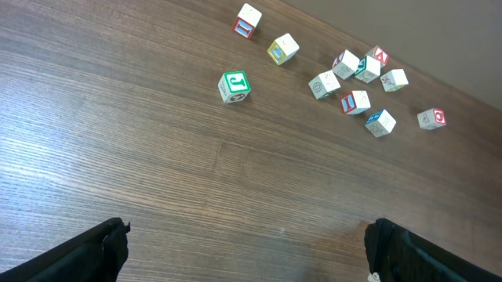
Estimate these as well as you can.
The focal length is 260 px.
Side to side, the width of the green-faced cube @ (234, 86) is about 4.0 centimeters.
